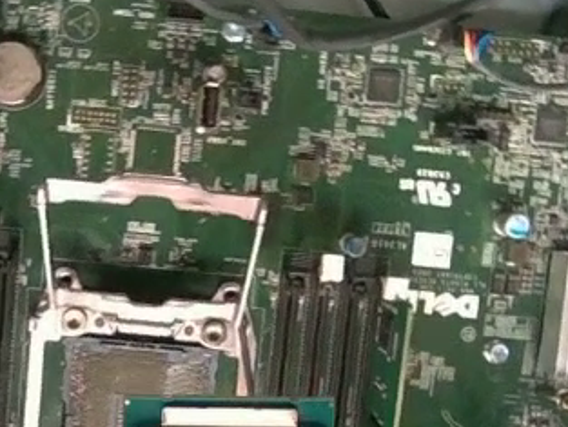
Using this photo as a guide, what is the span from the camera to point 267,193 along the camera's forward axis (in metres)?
0.246

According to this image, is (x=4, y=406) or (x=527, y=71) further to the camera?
(x=527, y=71)

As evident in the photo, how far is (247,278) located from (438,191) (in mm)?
73

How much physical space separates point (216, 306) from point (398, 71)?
100 mm

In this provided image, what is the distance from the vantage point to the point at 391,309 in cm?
23.4

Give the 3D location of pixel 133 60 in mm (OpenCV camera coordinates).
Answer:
(-51, -51, 237)

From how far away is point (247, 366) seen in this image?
0.803 ft

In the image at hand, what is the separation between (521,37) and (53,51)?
6.26 inches

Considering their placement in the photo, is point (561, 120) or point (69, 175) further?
point (561, 120)

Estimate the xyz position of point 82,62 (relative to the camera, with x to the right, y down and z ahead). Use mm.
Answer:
(-67, -51, 234)

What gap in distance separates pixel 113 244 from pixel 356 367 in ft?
0.305

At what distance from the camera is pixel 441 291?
0.258 m

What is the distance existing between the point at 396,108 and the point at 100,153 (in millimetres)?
102

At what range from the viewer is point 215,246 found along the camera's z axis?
0.245 metres

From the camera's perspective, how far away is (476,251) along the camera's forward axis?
0.848 feet

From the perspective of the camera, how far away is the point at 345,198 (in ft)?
0.822

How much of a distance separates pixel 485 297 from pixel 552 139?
0.059 meters

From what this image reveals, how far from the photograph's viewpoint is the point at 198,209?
0.240m

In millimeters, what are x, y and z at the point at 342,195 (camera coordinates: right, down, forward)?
(19, -6, 250)

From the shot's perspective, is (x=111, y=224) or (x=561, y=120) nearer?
(x=111, y=224)

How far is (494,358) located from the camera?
0.260 m
